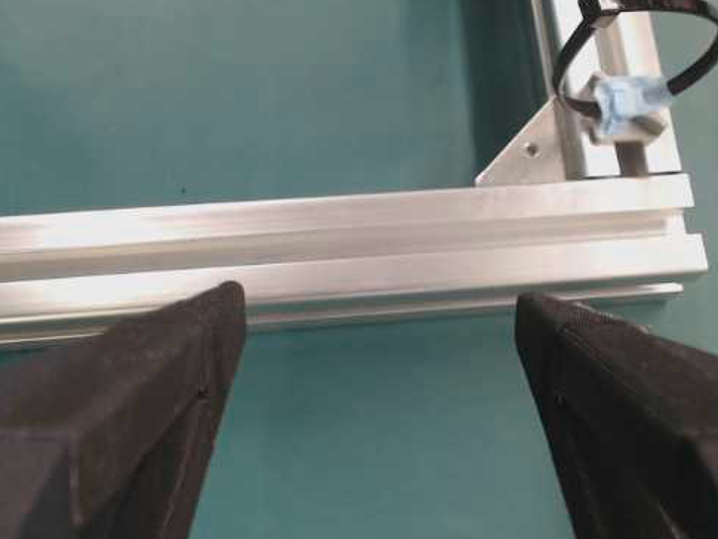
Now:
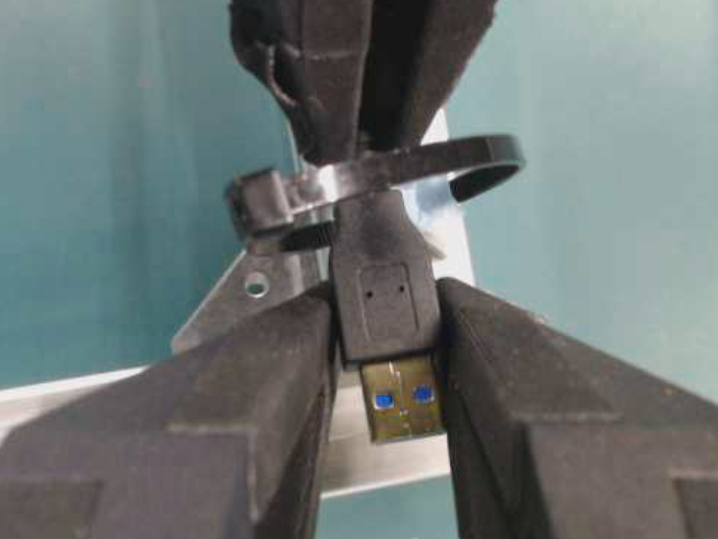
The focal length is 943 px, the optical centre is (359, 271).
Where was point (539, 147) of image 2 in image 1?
[710, 104]
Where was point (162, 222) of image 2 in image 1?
[452, 132]
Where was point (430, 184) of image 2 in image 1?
[652, 82]
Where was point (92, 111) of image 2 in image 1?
[408, 60]
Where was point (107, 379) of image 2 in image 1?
[438, 192]
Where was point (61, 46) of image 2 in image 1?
[389, 20]
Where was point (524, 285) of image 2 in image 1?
[702, 192]
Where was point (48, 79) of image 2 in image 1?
[380, 39]
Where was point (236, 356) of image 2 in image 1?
on the gripper
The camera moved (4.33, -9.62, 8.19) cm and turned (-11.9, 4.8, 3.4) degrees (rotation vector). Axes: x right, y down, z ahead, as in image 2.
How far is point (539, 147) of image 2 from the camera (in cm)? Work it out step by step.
Same point in image 1: (710, 104)
Lens distortion: small
Without the rotation = (710, 104) rotated by (11.9, -4.8, -3.4) degrees = (625, -121)
Disparity in y = -121 - 147 = -268 px
Pixels from centre = -121 - 271 = -392 px
Depth = (focal length * move down - pixels from centre * move ahead) / disparity = (943 * (-9.62) - (-392) * 8.19) / (-268) = (-9071.66 - (-3210.48)) / (-268) = -5861.18 / (-268) = 21.9 cm
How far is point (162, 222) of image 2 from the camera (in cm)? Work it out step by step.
Same point in image 1: (452, 132)
Lens distortion: small
Without the rotation = (452, 132) rotated by (11.9, -4.8, -3.4) degrees = (361, -80)
Disparity in y = -80 - 222 = -302 px
Pixels from centre = -80 - 271 = -351 px
Depth = (focal length * move down - pixels from centre * move ahead) / disparity = (943 * (-9.62) - (-351) * 8.19) / (-302) = (-9071.66 - (-2874.69)) / (-302) = -6196.97 / (-302) = 20.5 cm
